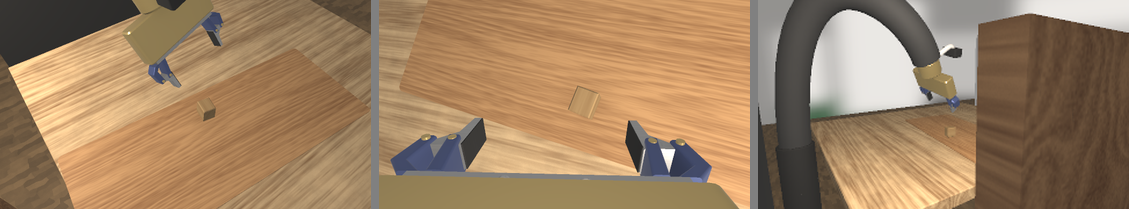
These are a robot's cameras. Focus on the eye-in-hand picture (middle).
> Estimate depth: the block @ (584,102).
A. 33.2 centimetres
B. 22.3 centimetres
B.
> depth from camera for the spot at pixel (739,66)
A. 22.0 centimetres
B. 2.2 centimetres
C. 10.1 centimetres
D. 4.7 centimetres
A.
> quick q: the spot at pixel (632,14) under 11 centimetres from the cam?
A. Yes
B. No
B.
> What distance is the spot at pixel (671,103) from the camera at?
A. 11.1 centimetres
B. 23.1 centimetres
B.
